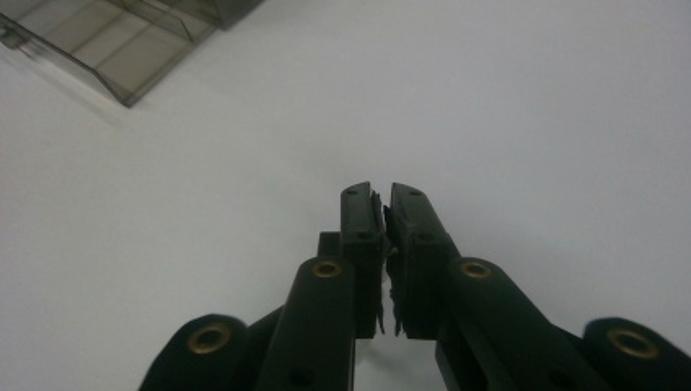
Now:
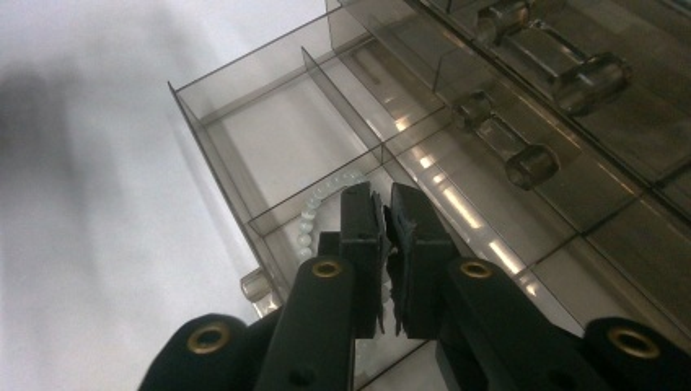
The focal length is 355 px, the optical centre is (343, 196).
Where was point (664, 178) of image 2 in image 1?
out of view
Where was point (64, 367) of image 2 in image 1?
out of view
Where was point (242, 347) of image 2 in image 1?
on the gripper
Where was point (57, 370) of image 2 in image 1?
out of view
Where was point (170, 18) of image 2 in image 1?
out of view
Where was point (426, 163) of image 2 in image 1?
out of view
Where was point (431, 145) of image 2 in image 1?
out of view
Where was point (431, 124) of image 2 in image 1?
out of view
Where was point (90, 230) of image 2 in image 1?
out of view
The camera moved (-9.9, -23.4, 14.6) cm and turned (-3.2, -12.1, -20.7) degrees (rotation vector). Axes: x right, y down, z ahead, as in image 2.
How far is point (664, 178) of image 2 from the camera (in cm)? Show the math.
In image 1: out of view, so can't triangulate
Depth by eye ~ 7.6 cm
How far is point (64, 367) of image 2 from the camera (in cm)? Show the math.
In image 1: out of view, so can't triangulate
Depth by eye ~ 13.8 cm
